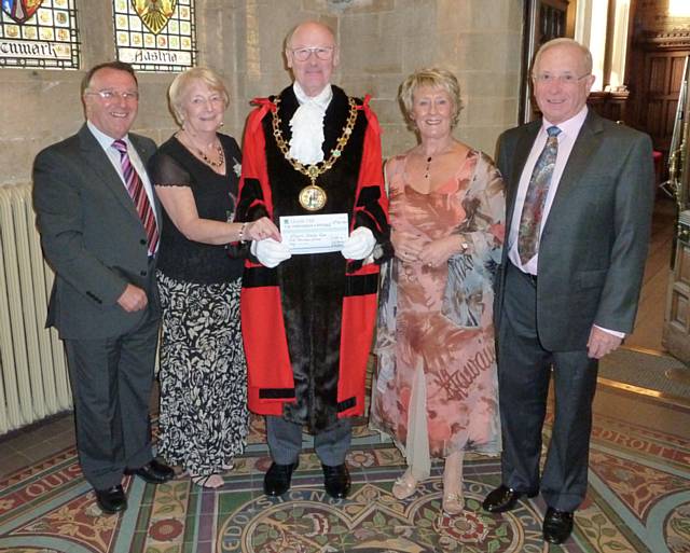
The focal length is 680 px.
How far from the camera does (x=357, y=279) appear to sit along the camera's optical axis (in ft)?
8.27

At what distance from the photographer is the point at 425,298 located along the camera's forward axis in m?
2.48

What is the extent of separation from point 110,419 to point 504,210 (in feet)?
5.46

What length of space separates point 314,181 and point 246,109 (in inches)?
79.7

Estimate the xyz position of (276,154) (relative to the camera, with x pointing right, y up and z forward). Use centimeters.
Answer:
(-25, 44, 245)

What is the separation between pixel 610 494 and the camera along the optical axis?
2.80 meters

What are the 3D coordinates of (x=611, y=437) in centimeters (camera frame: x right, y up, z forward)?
(129, -77, 329)

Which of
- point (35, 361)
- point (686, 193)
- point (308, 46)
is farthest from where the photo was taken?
point (686, 193)

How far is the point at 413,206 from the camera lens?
2445mm

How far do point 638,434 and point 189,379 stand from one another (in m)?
2.17

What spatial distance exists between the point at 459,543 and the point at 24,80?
2768 millimetres

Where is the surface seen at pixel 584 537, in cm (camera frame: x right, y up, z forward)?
(88, -96, 251)

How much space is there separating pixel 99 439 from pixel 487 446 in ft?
4.86

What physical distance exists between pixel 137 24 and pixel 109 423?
2.29 metres

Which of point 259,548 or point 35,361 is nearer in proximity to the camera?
point 259,548

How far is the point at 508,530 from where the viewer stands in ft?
8.38

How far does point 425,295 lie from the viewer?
8.14ft

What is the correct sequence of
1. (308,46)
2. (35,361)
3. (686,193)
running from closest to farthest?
(308,46) → (35,361) → (686,193)

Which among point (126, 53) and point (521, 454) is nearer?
point (521, 454)

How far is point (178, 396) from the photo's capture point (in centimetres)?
267

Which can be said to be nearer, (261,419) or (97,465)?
(97,465)

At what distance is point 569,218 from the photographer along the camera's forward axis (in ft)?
7.06

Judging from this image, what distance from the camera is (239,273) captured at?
265 cm
